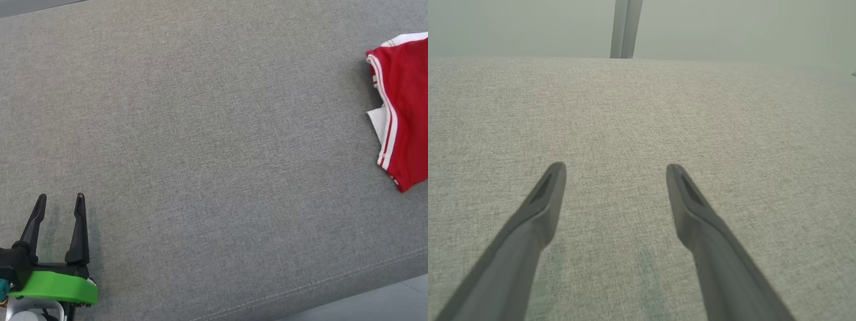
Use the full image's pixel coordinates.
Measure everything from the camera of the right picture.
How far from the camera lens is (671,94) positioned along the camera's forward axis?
0.912 feet

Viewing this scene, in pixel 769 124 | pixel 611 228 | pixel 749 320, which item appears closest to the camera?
pixel 749 320

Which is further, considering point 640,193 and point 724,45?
point 724,45

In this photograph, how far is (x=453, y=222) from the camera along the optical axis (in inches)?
4.86

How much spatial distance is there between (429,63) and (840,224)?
412mm

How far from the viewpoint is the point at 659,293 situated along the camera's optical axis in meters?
0.126

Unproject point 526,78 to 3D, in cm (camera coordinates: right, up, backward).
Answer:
(-12.5, 9.1, -25.5)

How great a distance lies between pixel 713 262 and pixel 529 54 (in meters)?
0.654

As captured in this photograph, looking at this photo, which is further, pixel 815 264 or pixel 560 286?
pixel 815 264

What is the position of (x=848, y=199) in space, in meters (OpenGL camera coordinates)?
(0.158, -0.030, -0.208)

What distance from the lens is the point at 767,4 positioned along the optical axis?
29.09 inches

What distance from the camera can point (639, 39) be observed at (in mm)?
680

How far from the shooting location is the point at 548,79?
259 millimetres

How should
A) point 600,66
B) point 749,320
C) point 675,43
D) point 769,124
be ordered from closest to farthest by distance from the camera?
point 749,320
point 769,124
point 600,66
point 675,43

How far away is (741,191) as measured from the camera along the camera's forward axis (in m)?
0.187

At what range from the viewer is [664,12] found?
65.3cm

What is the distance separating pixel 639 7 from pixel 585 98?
504 millimetres

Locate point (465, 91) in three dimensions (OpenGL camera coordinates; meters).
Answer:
(-0.166, 0.065, -0.212)

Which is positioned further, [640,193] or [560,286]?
[640,193]

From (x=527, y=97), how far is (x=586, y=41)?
46.4cm

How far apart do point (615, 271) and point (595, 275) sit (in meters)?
0.011

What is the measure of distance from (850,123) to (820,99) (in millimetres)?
55

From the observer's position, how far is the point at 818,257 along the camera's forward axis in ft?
0.537
